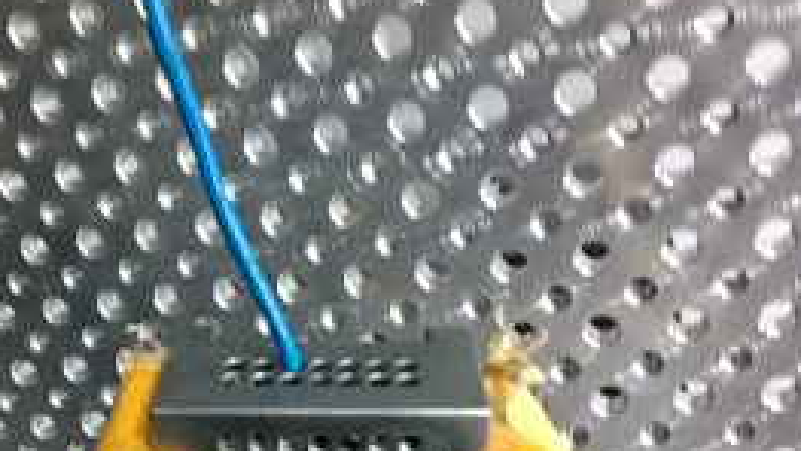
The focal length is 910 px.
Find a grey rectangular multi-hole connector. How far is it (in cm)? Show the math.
Position in the image: (379, 415)
Edges: (153, 425), (484, 400)
Span in the image = sqrt((484 - 153)**2 + (425 - 400)**2) = 332 px
Physical span ~ 4.2 cm
Distance = focal length * physical span / span in the image = 910 * 4.2 / 332 = 11.5 cm
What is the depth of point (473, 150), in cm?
22.3
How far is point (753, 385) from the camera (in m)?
0.226
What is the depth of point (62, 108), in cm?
25.4
